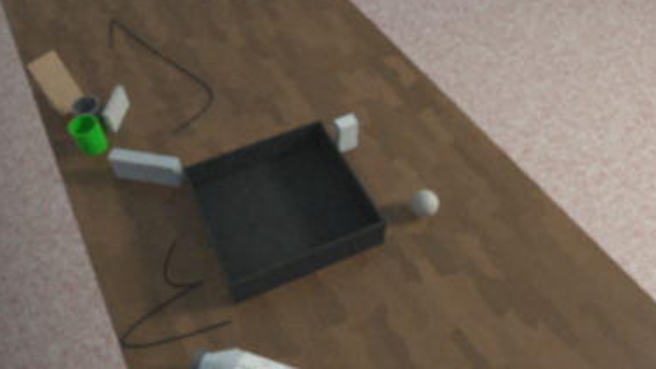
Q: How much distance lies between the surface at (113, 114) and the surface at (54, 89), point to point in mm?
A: 126 millimeters
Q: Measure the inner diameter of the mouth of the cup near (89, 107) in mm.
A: 44 millimeters
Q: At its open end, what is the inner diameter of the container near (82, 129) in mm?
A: 42 millimeters
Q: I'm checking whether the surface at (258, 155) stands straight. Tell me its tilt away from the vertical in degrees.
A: 1 deg
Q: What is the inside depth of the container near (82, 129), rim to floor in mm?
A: 46 millimeters
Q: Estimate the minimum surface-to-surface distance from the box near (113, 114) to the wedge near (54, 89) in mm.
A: 75 millimeters
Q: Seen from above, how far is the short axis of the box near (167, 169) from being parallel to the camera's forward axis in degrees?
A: 11 deg
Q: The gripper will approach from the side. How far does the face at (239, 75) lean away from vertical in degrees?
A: 90 deg
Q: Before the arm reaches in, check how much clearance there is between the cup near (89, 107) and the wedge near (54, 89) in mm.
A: 38 millimeters
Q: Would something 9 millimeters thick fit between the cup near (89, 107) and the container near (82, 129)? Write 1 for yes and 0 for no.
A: 1
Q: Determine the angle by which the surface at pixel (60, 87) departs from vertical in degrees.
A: 22 deg
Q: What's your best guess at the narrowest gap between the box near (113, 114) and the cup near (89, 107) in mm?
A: 16 millimeters
